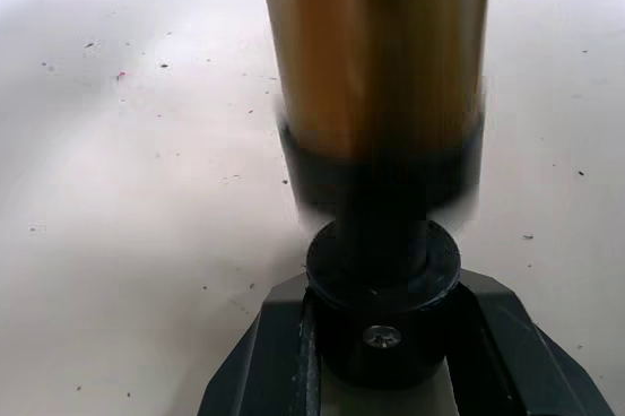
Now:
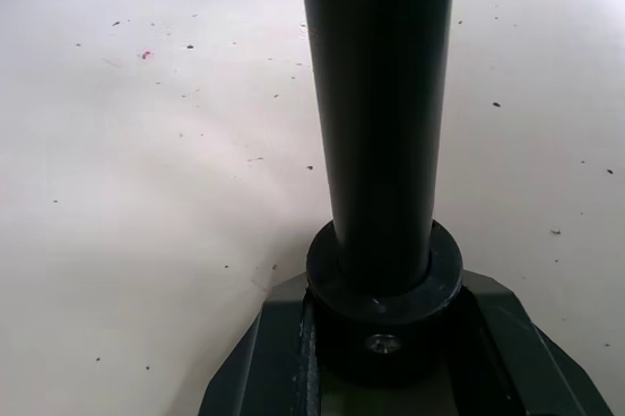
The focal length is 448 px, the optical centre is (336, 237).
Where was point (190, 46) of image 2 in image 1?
[164, 65]
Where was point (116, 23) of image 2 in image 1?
[90, 44]
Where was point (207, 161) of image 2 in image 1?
[184, 181]
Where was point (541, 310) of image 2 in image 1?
hidden
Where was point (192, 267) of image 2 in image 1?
[173, 289]
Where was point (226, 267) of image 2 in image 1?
[205, 288]
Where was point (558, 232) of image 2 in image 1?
[531, 237]
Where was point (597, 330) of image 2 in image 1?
[571, 332]
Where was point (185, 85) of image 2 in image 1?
[161, 104]
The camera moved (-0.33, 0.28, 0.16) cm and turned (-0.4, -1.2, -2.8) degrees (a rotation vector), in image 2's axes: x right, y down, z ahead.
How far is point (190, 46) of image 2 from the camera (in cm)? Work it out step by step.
Match in image 1: (164, 65)
Lens distortion: small
Corrected for the turn = (164, 65) rotated by (0.4, 1.2, 2.8) degrees = (183, 55)
Disparity in y = 55 - 46 = 9 px, too small to triangulate
Depth ≈ 17.7 cm
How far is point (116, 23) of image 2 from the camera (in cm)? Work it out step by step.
Match in image 1: (90, 44)
Lens distortion: small
Corrected for the turn = (90, 44) rotated by (0.4, 1.2, 2.8) degrees = (111, 31)
Disparity in y = 31 - 23 = 8 px, too small to triangulate
Depth ≈ 18.8 cm
